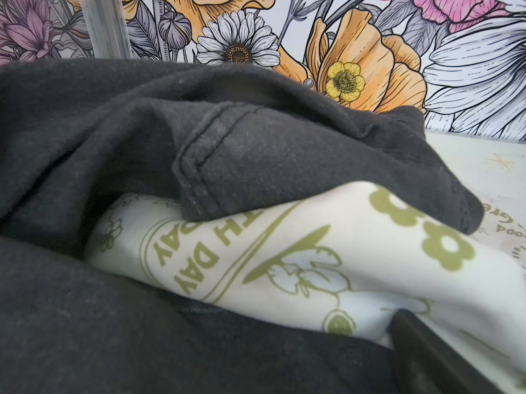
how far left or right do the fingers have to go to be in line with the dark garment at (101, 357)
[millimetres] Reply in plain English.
The TCP must translate sideways to align with the dark garment at (101, 357), by 34mm left.
